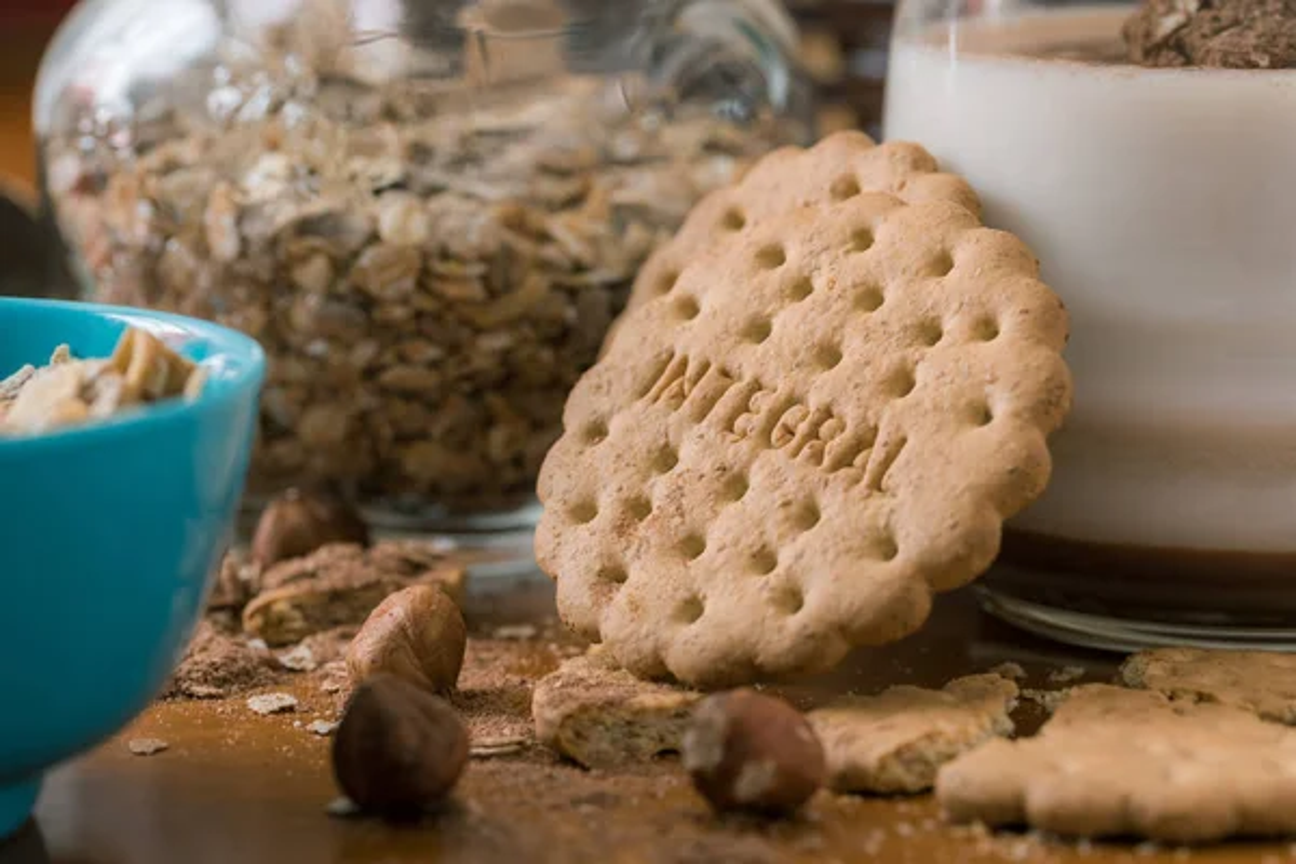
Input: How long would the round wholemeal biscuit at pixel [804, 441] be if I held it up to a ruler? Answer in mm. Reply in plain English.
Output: End to end, the round wholemeal biscuit at pixel [804, 441] spans about 68 millimeters.
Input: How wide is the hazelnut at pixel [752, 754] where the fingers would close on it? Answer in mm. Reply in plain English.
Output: Side to side, the width of the hazelnut at pixel [752, 754] is about 15 millimeters.
